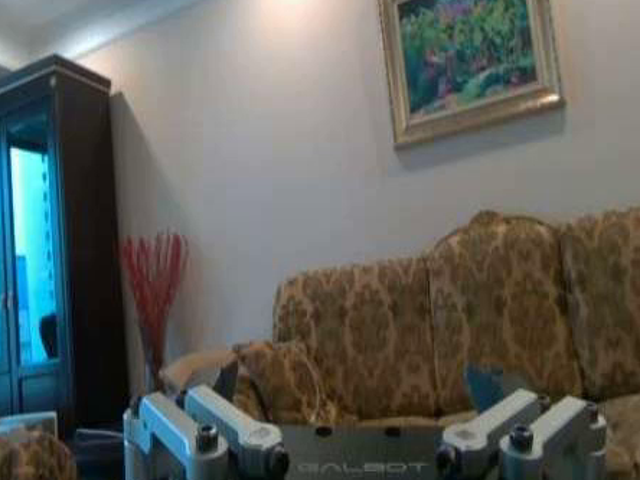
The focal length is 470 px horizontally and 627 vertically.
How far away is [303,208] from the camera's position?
8.366 feet

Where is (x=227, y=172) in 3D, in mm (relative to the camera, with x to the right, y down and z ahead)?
(-541, -297, 2730)

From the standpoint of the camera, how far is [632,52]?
6.614 ft

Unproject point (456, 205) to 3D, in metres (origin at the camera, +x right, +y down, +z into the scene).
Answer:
(0.661, -0.127, 2.271)

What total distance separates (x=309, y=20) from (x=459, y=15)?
807 millimetres

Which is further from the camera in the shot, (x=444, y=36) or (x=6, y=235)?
(x=6, y=235)

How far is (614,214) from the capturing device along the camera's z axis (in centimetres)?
179.8

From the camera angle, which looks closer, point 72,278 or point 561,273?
point 561,273

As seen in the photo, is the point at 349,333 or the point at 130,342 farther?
the point at 130,342

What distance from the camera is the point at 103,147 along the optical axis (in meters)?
2.92

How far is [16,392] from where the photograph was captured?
2.70 m

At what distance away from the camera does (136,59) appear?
300.2cm

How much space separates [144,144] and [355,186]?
140.3cm

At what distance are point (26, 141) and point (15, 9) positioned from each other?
0.77 m

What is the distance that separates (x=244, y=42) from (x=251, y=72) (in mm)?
151

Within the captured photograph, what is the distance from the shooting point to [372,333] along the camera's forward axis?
2.06 metres

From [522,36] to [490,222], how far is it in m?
0.68

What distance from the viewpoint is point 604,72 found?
80.89 inches

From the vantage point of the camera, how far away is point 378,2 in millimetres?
2384

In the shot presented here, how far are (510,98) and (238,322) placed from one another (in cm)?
166.9

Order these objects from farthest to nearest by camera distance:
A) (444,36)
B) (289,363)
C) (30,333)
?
(30,333) > (444,36) > (289,363)

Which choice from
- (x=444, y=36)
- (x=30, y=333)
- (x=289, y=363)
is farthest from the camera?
(x=30, y=333)

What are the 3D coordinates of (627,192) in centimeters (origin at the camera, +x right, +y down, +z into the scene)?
(133.6, -15.5, 201.2)
